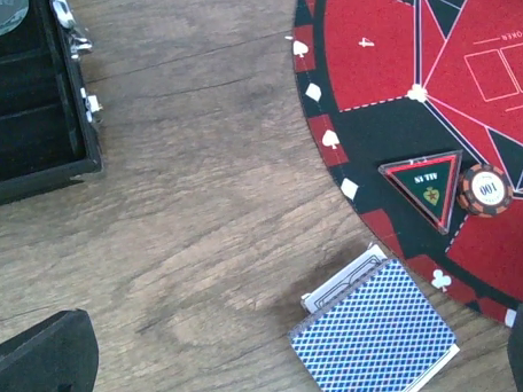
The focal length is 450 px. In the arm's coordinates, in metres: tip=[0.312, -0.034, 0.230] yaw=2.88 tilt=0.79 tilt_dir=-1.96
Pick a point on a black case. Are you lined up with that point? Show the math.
Black case: pixel (12, 110)
Where the gripper would land, going straight down: (263, 335)
Gap right in the image ≈ -0.183 m
Gap up in the image ≈ 0.152 m
Image right, in the arm's axes = (cos(yaw), sin(yaw)) = (cos(2.88), sin(2.88)) = (-0.966, 0.259)
Image up, in the arm's axes = (-sin(yaw), cos(yaw)) = (-0.259, -0.966)
Move = gap right * image right + gap up * image up = -0.183 * (-0.966, 0.259) + 0.152 * (-0.259, -0.966) = (0.137, -0.194) m
Goal = tip + move = (0.312, -0.034) + (0.137, -0.194) = (0.449, -0.228) m
Length of the move = sqrt(0.137^2 + (-0.194)^2) = 0.237 m
Lined up (within 0.02 m)? 0.237 >= 0.02, so no
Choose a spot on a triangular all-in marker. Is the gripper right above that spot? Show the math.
Triangular all-in marker: pixel (424, 179)
Where the gripper would land, going straight down: (263, 335)
Gap right in the image ≈ 0.121 m
Gap up in the image ≈ 0.112 m
Image right, in the arm's axes = (cos(yaw), sin(yaw)) = (cos(2.88), sin(2.88)) = (-0.966, 0.259)
Image up, in the arm's axes = (-sin(yaw), cos(yaw)) = (-0.259, -0.966)
Move = gap right * image right + gap up * image up = 0.121 * (-0.966, 0.259) + 0.112 * (-0.259, -0.966) = (-0.146, -0.077) m
Goal = tip + move = (0.312, -0.034) + (-0.146, -0.077) = (0.166, -0.111) m
Length of the move = sqrt((-0.146)^2 + (-0.077)^2) = 0.165 m
Lined up (within 0.02 m)? 0.165 >= 0.02, so no
